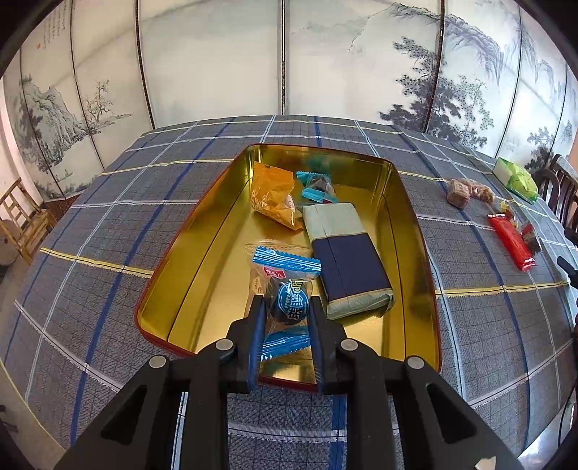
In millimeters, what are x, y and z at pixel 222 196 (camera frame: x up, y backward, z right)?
(48, -211, -65)

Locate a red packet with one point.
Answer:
(510,240)

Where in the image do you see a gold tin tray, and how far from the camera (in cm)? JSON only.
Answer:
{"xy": [412, 231], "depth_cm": 16.2}

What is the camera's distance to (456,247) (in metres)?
0.207

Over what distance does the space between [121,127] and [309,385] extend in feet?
3.549

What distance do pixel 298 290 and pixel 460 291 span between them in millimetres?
177

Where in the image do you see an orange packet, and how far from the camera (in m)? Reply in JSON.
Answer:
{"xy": [273, 195], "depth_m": 0.205}

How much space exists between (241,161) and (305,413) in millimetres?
246

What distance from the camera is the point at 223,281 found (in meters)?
0.182

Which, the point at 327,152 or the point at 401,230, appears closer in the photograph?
the point at 401,230

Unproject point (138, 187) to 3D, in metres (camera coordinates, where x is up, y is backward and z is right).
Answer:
(0.093, -0.287, -0.236)

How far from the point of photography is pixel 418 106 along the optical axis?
0.545m

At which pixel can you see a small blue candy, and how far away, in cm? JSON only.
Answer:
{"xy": [318, 186], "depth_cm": 23.3}

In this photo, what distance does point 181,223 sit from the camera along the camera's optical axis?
0.229 metres

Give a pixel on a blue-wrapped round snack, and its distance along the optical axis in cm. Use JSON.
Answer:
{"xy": [292, 299], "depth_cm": 10.6}

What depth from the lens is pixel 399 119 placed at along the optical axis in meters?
0.598

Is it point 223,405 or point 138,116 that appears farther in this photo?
point 138,116

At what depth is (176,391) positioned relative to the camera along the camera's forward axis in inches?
2.26

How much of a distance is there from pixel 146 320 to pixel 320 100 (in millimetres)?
725

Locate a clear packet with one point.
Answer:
[260,278]

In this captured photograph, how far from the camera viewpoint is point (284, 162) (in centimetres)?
26.2

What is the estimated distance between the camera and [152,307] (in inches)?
4.64

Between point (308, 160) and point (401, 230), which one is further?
point (308, 160)
